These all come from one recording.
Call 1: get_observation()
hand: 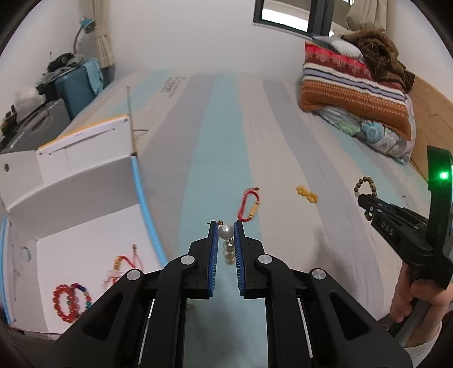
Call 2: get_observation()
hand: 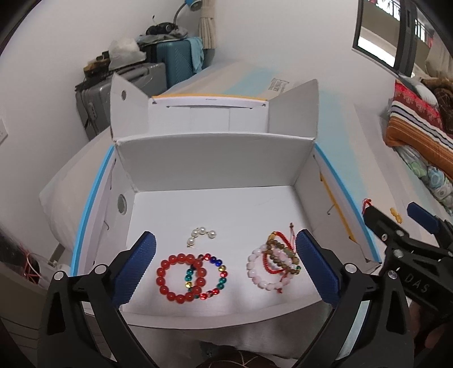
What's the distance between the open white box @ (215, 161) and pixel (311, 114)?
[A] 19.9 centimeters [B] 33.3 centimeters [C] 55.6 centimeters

A

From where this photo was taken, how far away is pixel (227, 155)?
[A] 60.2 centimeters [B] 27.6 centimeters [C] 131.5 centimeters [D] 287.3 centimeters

B

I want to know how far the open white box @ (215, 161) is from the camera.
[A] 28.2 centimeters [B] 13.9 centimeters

A

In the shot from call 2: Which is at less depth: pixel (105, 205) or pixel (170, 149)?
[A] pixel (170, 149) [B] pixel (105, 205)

B

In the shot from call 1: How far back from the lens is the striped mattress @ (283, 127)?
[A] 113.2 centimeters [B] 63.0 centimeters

B

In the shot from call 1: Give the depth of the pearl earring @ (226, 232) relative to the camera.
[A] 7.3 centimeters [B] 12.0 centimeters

B

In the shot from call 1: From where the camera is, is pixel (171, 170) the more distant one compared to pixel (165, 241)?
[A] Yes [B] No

A

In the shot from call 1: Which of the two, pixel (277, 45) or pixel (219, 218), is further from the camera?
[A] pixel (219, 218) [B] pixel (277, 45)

B

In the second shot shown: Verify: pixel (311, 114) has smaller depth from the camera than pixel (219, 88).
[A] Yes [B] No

A

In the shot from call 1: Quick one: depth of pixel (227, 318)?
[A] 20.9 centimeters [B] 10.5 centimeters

A

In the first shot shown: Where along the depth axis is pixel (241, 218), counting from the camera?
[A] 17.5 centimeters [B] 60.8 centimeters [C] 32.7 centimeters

C

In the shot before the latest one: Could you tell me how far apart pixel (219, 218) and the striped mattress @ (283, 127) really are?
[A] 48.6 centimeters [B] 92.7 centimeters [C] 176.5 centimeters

A

